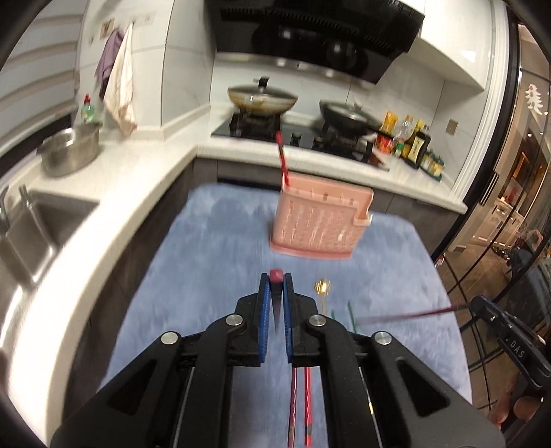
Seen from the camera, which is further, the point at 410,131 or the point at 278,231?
the point at 410,131

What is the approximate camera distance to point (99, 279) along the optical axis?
254mm

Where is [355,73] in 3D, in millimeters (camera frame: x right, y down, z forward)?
(427, -807, 871)

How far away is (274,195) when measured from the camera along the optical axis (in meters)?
0.591

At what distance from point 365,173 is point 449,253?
2.069 metres

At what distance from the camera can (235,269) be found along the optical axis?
38.6 cm

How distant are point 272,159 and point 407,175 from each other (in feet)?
2.186

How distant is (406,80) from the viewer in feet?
2.971

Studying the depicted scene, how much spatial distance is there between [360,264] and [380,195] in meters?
0.467

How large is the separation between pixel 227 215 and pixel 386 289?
403 millimetres

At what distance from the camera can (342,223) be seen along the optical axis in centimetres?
38.5

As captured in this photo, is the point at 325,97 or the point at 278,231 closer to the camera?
the point at 278,231

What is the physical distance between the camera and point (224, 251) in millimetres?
413

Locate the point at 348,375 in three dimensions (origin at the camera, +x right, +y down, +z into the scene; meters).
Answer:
(0.020, 0.041, 0.044)

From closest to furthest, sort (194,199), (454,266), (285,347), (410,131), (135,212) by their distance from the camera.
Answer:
(285,347) < (135,212) < (194,199) < (410,131) < (454,266)

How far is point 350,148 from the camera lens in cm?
89.9

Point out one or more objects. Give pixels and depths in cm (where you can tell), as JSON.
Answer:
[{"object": "pink perforated plastic utensil basket", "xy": [319, 226], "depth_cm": 38.9}, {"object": "dark red chopstick", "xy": [277, 276]}, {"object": "blue plush mat", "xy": [207, 262], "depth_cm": 38.5}]

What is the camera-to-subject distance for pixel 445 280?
1465mm
